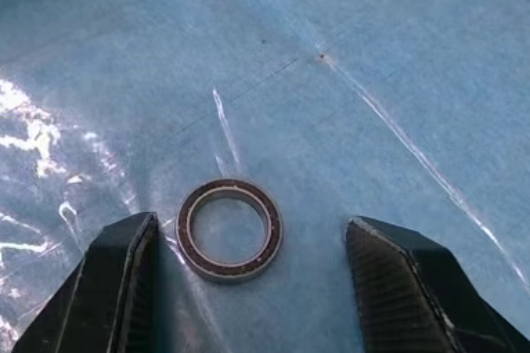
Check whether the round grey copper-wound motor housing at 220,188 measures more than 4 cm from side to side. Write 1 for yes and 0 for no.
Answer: 0
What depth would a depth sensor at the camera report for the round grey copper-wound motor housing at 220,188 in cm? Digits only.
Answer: 11
